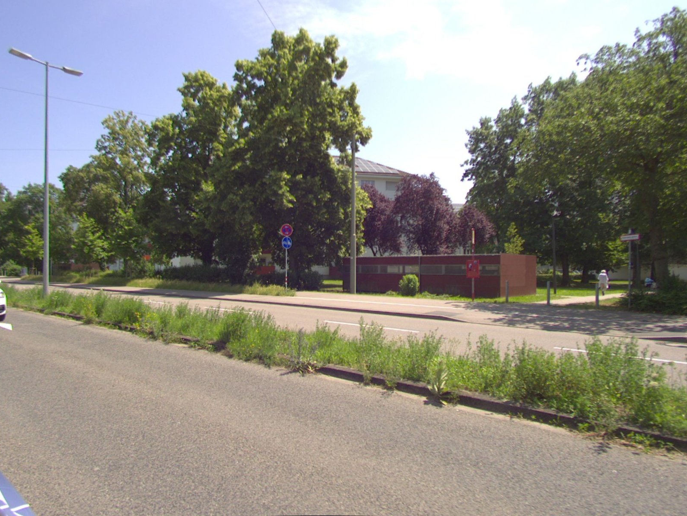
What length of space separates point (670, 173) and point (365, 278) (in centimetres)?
1636

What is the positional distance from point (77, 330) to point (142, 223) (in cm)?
3008

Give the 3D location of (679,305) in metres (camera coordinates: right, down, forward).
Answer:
(10.63, 1.46, 14.06)

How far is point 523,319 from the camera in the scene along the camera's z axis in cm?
1349

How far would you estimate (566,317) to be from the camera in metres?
13.7

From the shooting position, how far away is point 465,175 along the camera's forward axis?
174ft

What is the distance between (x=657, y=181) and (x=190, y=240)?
103 feet

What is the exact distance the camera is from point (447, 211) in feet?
122

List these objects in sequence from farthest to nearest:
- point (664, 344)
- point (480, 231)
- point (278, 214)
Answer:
point (480, 231) → point (278, 214) → point (664, 344)

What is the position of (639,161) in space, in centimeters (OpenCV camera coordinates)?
(1127, -358, 1685)

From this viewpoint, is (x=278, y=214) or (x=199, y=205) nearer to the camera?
(x=278, y=214)

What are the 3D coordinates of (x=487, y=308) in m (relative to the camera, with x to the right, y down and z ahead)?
(5.38, 1.83, 16.26)

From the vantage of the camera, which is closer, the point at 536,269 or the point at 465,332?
the point at 465,332

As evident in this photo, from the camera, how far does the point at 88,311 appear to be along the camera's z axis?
11.2 meters

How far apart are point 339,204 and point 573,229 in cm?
3090

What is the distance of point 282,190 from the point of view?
24295 millimetres

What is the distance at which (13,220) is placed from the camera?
5820 cm

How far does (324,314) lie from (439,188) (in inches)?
985

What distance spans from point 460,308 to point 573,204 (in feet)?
127

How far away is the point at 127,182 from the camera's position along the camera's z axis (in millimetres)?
43077

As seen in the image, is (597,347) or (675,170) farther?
(675,170)

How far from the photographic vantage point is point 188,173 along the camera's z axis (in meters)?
37.0

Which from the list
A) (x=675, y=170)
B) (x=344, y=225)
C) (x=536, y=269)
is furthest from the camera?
(x=344, y=225)
